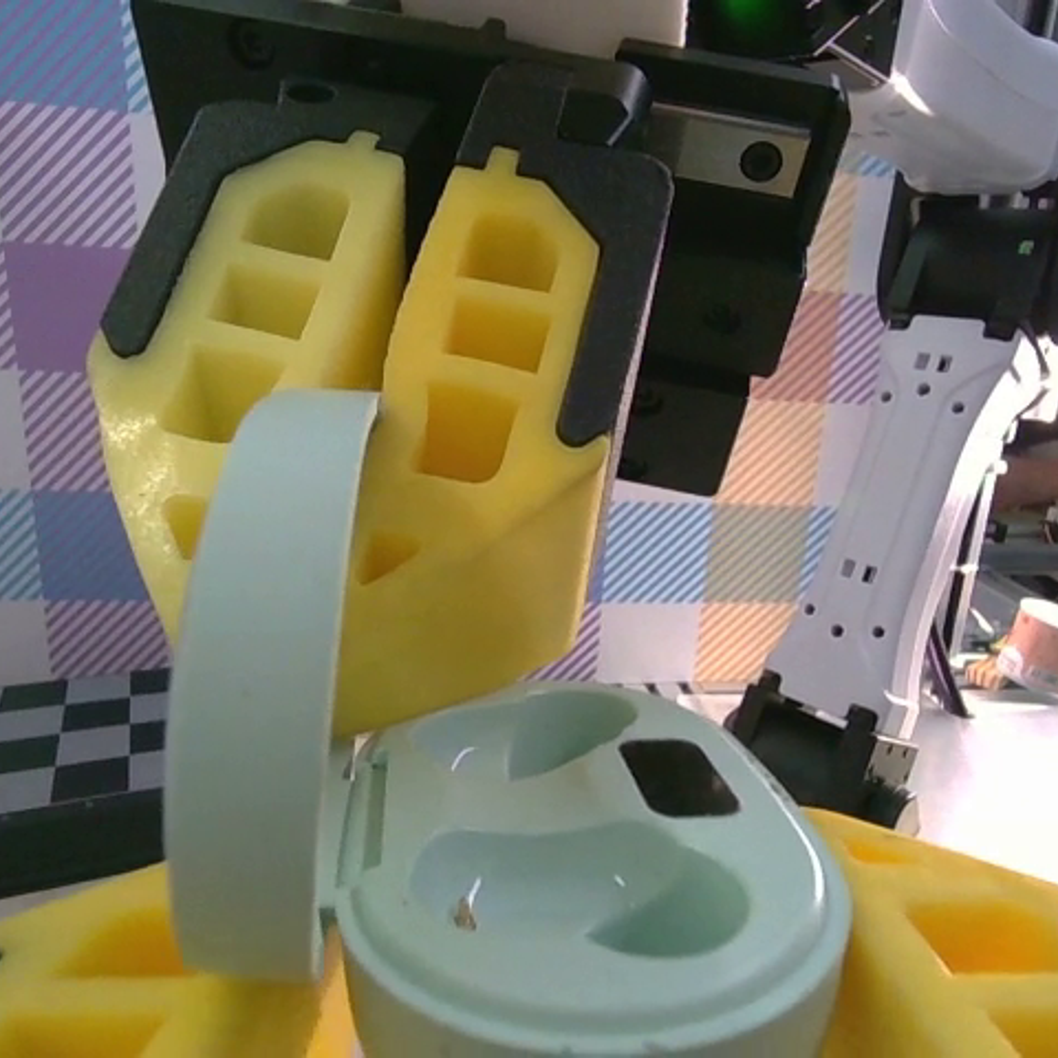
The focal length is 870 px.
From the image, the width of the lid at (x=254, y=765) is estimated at 1.0 centimetres.
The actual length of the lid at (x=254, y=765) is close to 4.4 centimetres.
